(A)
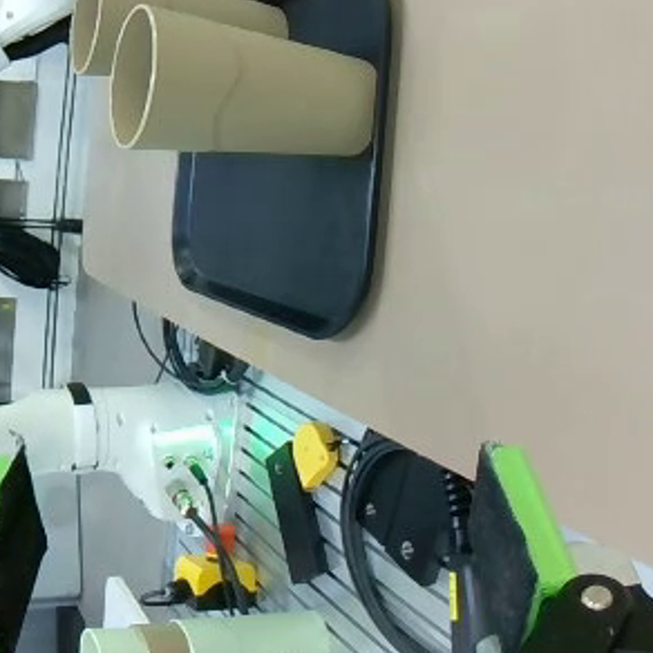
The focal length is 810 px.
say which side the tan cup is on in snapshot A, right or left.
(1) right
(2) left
2
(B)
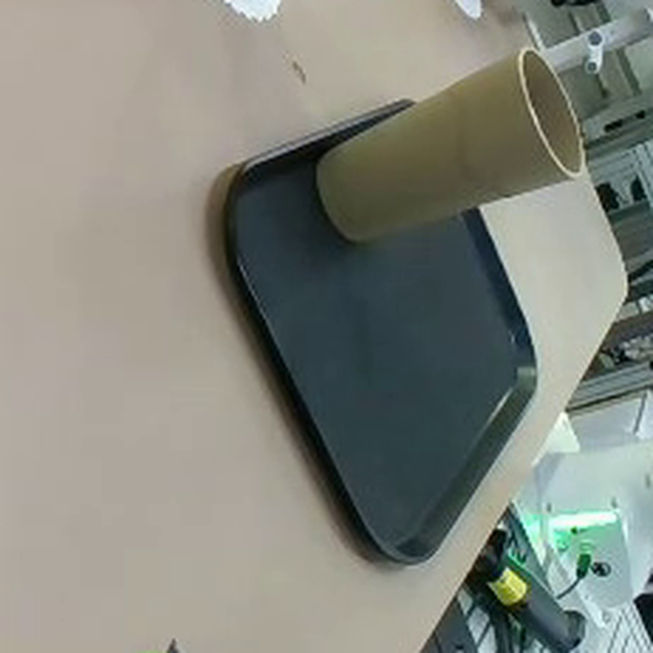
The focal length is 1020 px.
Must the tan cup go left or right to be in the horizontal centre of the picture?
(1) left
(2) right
1
